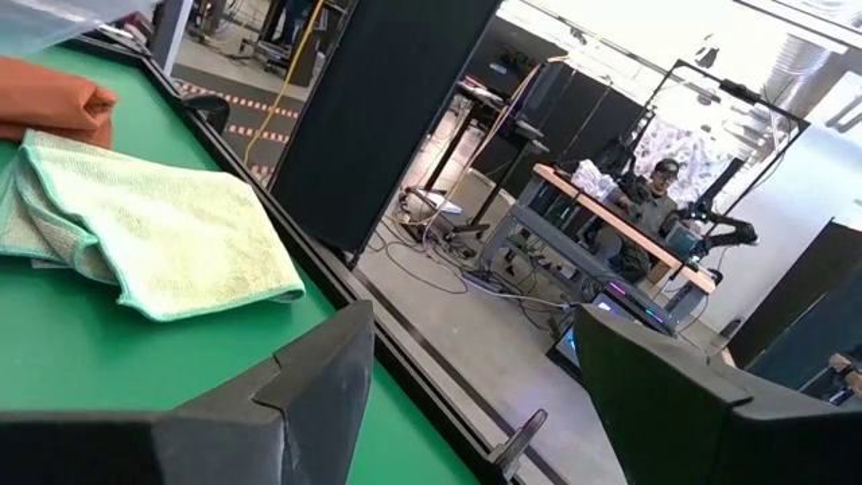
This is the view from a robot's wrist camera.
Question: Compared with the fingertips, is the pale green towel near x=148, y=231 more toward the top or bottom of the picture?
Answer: top

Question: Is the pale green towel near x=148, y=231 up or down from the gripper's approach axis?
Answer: down

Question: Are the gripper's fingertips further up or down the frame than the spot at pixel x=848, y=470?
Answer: up

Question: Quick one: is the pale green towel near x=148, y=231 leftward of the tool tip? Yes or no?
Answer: yes

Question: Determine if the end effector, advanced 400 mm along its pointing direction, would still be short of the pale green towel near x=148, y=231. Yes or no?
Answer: no

